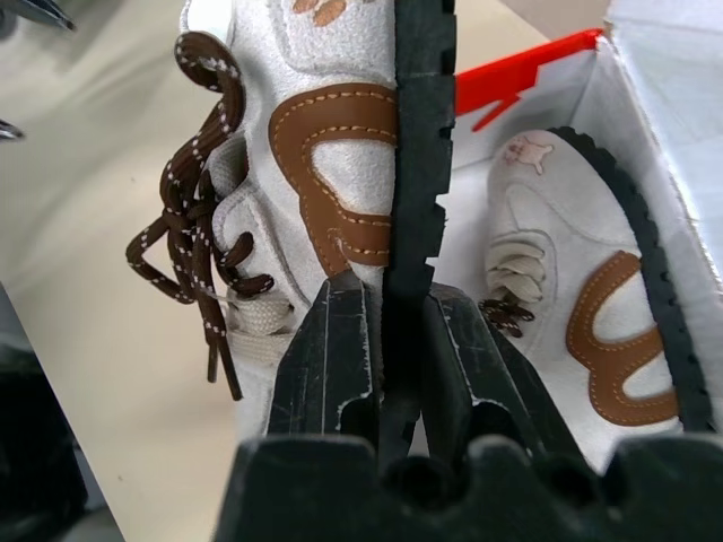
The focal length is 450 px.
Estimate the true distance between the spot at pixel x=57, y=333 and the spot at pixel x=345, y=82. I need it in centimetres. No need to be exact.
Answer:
about 30 cm
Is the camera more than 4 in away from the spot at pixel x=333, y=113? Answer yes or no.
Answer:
no
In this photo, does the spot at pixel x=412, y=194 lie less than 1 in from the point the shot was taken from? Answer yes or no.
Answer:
no
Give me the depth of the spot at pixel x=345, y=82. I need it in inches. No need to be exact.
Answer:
about 3 in
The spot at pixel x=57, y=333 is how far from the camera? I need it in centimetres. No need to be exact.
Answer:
about 29 cm
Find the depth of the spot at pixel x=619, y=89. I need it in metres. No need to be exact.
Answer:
about 0.18 m
